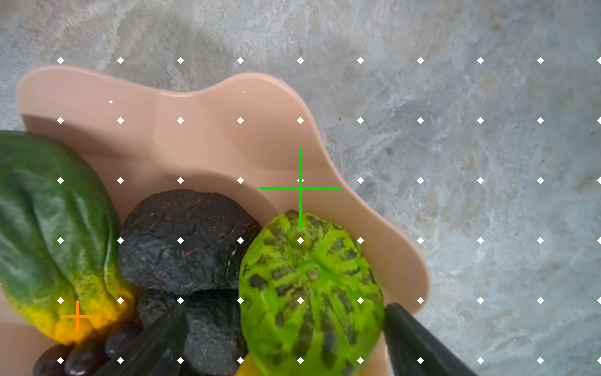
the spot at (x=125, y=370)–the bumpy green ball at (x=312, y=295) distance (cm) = 5.8
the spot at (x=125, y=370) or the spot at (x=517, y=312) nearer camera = spot at (x=125, y=370)
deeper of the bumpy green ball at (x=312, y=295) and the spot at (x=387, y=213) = spot at (x=387, y=213)
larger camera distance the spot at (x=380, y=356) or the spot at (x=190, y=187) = spot at (x=190, y=187)
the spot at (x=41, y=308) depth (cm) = 9.8
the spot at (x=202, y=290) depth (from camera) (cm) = 12.5
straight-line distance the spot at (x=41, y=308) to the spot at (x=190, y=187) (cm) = 8.7
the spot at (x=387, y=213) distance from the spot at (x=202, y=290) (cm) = 13.3
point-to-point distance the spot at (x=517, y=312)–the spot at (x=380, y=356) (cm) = 13.8
